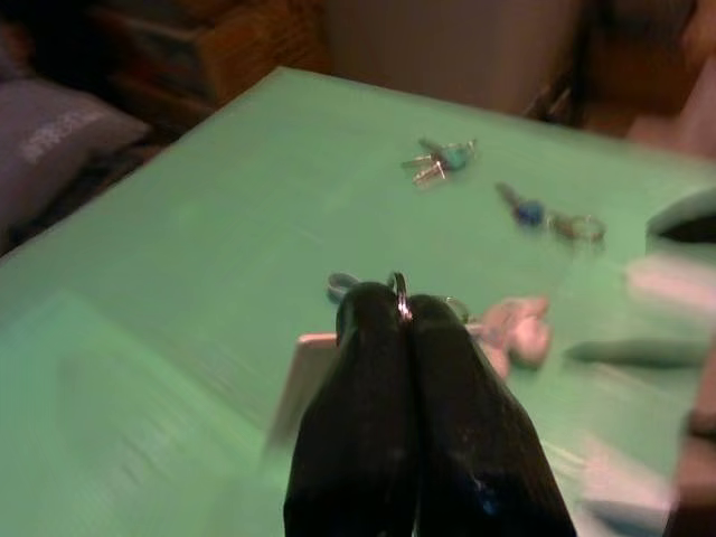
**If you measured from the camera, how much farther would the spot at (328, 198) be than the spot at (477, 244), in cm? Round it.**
approx. 5 cm

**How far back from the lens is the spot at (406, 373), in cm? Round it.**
approx. 7 cm

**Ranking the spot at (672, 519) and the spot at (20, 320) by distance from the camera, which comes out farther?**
the spot at (20, 320)

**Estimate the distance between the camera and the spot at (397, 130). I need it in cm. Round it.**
approx. 42 cm

